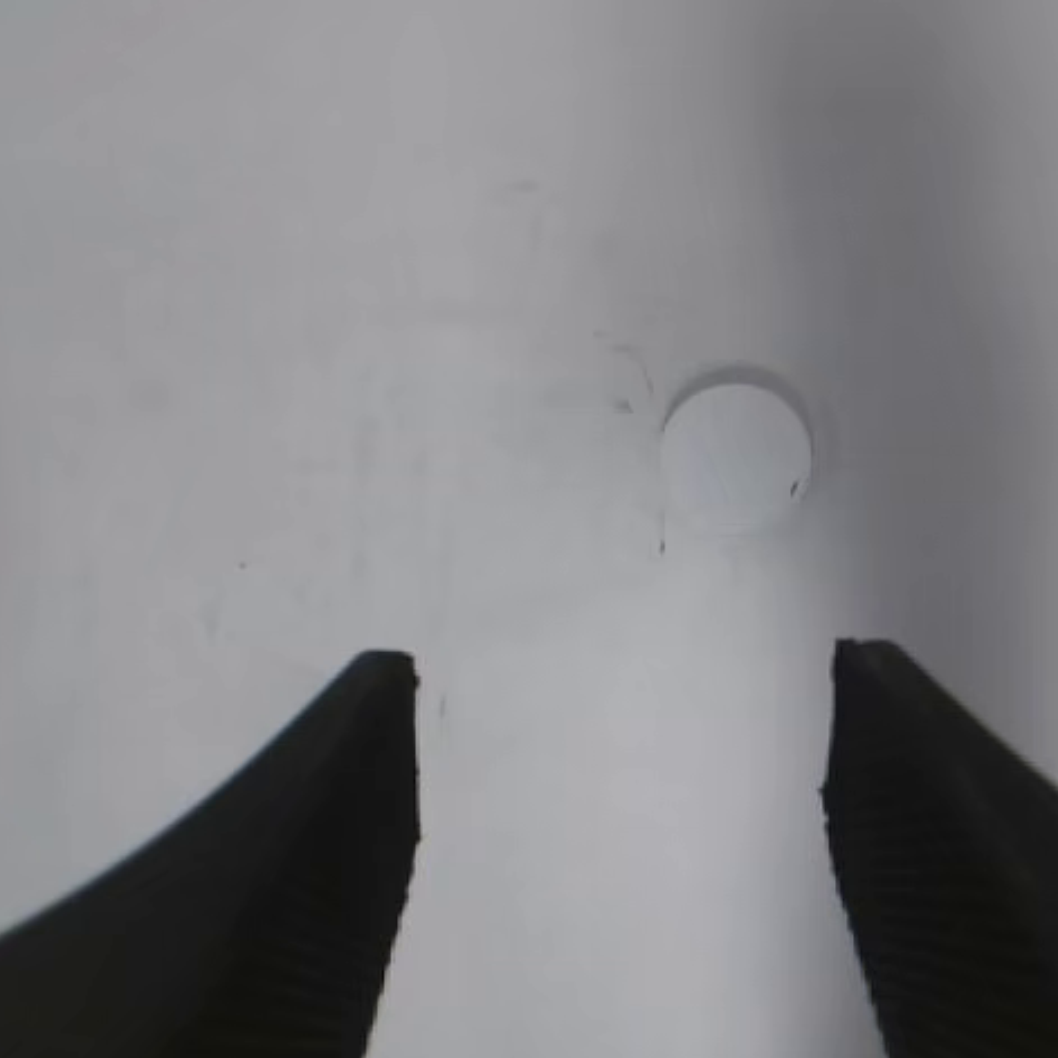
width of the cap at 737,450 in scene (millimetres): 37
